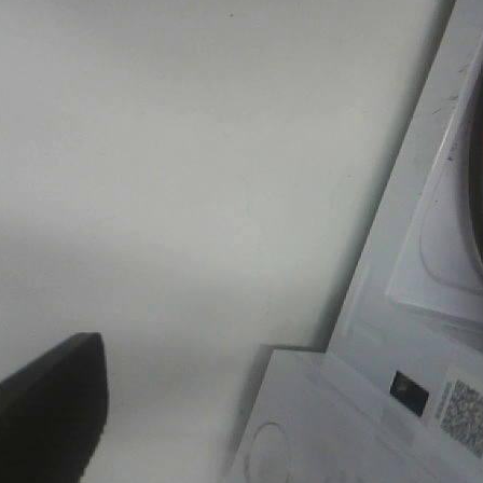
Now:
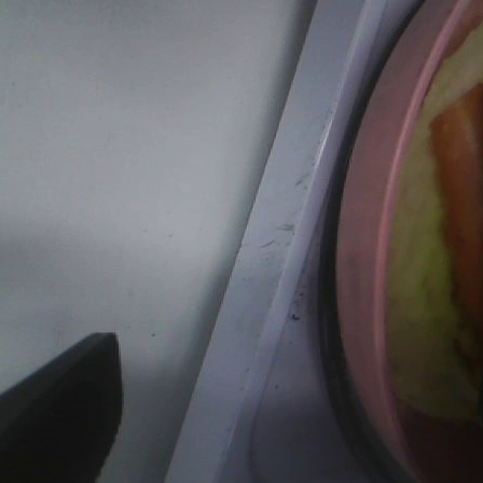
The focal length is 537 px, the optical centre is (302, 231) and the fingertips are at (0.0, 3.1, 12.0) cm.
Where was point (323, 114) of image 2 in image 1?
[479, 28]
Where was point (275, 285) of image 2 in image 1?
[444, 133]
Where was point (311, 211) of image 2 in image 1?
[468, 89]
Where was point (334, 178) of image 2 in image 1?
out of view
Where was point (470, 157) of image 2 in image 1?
out of view
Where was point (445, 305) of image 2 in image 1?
out of view
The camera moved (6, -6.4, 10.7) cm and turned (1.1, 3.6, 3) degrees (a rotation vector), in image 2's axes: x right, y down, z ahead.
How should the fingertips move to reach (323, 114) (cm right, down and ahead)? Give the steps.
Same point in image 1: (479, 28)
Lens distortion: small
With the camera's turn undone = (479, 28) rotated by (-1.1, -3.6, -3) degrees = (431, 35)
Parallax in x = 431 - 323 = 108 px
Pixels from centre = 431 - 302 = 129 px
Depth = (focal length * move right - pixels from centre * move ahead) / parallax = (537 * 6 - 129 * 10.7) / 108 = (3222 - 1380.3) / 108 = 1841.7 / 108 = 17.1 cm
Right of the camera = (x - centre x) * depth / focal length = (323 - 302) * 17.1 / 537 = 0.7 cm
Down from the camera = (y - centre y) * depth / focal length = (114 - 231) * 17.1 / 537 = -3.7 cm
From the fingertips = (right, down, depth) - fingertips = (0.7, -3.7, 17.1) - (0.0, 3.1, 12.0) = (0.7, -6.8, 5.1) cm
Would the fingertips close on that exact spot? no
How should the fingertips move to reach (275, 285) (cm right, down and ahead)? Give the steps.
Same point in image 1: (444, 133)
Lens distortion: small
With the camera's turn undone = (444, 133) rotated by (-1.1, -3.6, -3) degrees = (403, 139)
Parallax in y = 139 - 285 = -146 px
Pixels from centre = 139 - 231 = -92 px
Depth = (focal length * move down - pixels from centre * move ahead) / parallax = (537 * (-6.4) - (-92) * 10.7) / (-146) = (-3436.8 - (-984.4)) / (-146) = -2452.4 / (-146) = 16.8 cm
Right of the camera = (x - centre x) * depth / focal length = (275 - 302) * 16.8 / 537 = -0.8 cm
Down from the camera = (y - centre y) * depth / focal length = (285 - 231) * 16.8 / 537 = 1.7 cm
From the fingertips = (right, down, depth) - fingertips = (-0.8, 1.7, 16.8) - (0.0, 3.1, 12.0) = (-0.8, -1.4, 4.8) cm
Would the fingertips close on that exact spot? no
